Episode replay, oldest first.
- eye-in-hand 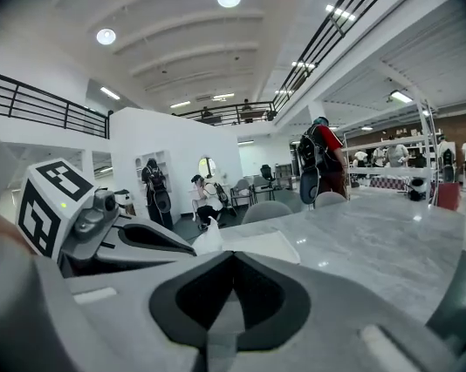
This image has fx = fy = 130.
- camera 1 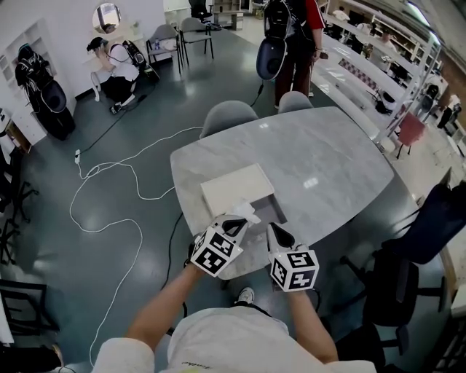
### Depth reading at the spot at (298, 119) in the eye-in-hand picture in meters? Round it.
3.5

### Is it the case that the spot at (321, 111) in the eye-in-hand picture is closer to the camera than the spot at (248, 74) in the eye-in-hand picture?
Yes.

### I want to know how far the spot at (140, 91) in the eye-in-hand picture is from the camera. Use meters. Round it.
4.3

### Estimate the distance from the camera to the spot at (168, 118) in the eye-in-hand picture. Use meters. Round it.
3.1

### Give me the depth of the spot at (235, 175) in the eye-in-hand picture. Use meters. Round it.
3.3

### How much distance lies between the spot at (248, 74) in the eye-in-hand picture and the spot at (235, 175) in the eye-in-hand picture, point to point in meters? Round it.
4.7

